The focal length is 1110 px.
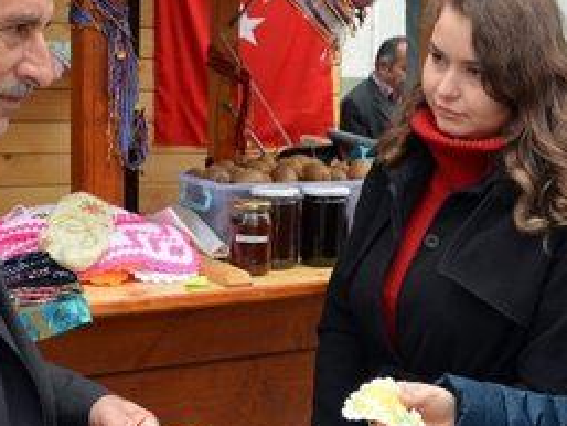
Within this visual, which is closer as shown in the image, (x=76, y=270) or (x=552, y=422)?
(x=552, y=422)

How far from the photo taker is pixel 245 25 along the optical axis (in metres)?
6.47

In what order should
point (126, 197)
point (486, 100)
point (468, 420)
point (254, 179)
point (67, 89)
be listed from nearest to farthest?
point (468, 420) < point (486, 100) < point (254, 179) < point (126, 197) < point (67, 89)

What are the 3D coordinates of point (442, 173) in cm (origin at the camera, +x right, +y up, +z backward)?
(36, 9, -248)

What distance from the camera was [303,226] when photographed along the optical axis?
3.42 meters

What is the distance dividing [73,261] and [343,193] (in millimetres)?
915

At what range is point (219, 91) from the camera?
4644mm

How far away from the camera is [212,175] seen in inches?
141

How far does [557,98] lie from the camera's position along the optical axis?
2380 millimetres

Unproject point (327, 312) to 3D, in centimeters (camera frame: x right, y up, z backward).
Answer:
(11, -24, -265)

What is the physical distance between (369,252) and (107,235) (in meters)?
0.87

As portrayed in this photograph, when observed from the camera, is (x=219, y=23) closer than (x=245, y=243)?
No

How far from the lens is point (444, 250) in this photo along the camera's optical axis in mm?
2360

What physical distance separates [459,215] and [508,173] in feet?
0.48

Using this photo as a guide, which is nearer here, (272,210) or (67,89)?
(272,210)

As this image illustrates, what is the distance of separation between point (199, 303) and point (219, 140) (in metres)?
1.72

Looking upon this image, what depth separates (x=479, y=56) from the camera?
2365 millimetres

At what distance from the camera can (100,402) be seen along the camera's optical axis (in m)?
2.08

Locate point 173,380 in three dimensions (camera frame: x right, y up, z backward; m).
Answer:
(-0.32, -0.48, -3.20)

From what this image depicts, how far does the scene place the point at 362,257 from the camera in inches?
99.9

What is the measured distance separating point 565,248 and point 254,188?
126cm

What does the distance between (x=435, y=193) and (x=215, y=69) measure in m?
2.18

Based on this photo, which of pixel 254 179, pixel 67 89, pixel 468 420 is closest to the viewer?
pixel 468 420
